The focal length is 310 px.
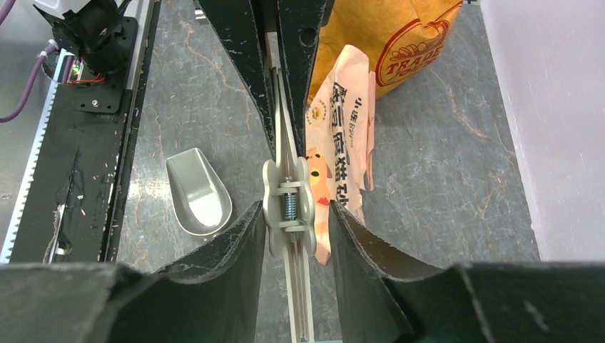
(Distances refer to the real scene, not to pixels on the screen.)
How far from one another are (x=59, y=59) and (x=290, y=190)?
0.601 metres

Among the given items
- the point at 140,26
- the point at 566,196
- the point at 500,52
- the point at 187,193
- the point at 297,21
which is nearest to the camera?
the point at 297,21

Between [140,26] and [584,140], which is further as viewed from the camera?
[140,26]

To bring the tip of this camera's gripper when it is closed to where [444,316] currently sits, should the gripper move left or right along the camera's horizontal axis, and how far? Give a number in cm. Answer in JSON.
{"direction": "right", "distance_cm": 2.0}

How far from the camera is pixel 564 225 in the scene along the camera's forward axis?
1.697 ft

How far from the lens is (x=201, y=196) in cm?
48.8

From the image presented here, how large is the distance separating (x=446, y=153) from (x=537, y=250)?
0.231 metres

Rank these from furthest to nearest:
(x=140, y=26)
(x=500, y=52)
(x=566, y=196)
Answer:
(x=500, y=52), (x=140, y=26), (x=566, y=196)

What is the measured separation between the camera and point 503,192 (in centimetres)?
57.2

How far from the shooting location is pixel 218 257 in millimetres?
82

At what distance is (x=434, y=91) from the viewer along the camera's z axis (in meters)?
0.623

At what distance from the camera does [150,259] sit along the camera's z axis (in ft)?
1.491

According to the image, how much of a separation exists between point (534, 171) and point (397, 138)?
0.270 metres

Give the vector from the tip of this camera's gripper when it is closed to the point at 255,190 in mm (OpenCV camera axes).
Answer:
(-74, 12, 359)

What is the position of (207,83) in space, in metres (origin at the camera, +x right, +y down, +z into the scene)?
(-0.170, -0.161, 0.557)

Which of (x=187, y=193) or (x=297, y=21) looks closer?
(x=297, y=21)

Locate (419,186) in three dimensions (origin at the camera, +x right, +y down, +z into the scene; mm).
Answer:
(213, 25, 552)

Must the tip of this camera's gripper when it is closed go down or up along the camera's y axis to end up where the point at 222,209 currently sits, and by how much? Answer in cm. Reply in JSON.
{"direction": "down", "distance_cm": 4.0}

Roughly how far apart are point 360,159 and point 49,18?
460 millimetres

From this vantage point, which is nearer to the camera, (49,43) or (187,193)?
(187,193)

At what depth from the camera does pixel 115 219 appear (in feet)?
1.526

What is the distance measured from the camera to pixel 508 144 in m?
0.607

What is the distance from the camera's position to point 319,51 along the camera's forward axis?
52.5 cm

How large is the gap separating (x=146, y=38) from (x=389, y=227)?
1.823ft

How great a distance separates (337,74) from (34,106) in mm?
495

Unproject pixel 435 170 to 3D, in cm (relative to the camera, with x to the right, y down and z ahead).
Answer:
(24.8, -0.3, 56.6)

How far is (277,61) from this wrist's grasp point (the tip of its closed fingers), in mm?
76
